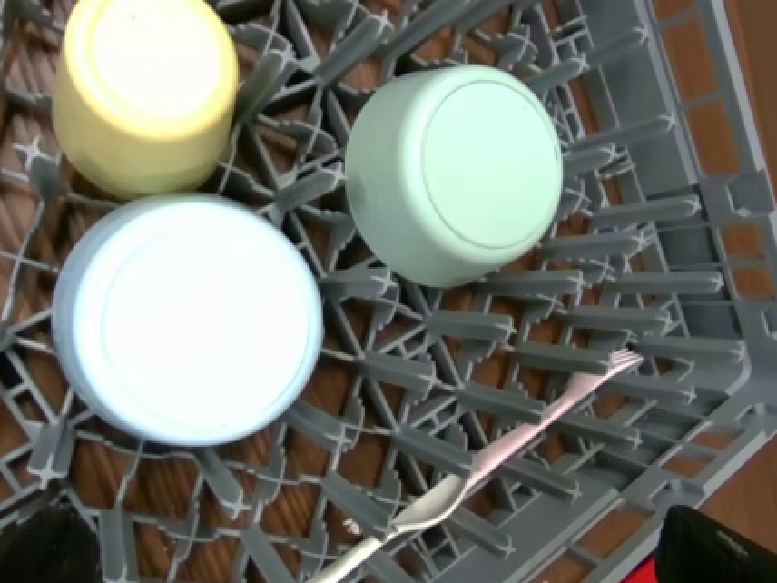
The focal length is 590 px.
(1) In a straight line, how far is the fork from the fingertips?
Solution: About 10.9 inches.
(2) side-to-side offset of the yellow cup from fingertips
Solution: Left 3.4 inches.
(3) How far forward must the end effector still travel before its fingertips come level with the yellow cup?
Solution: About 6.3 inches.
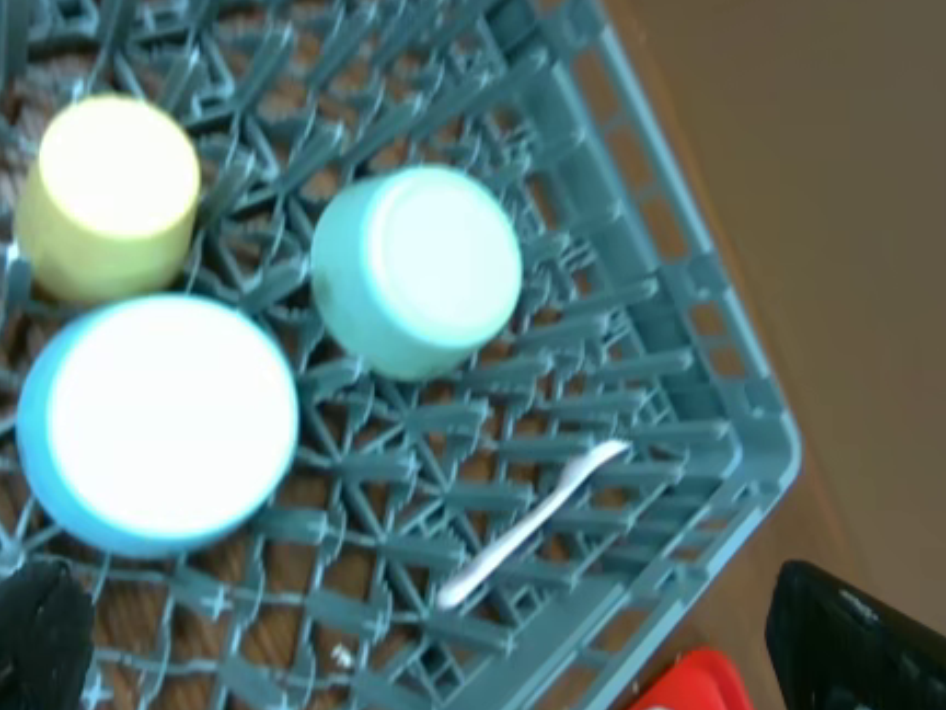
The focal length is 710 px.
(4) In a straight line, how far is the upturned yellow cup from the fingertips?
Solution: About 9.3 inches.
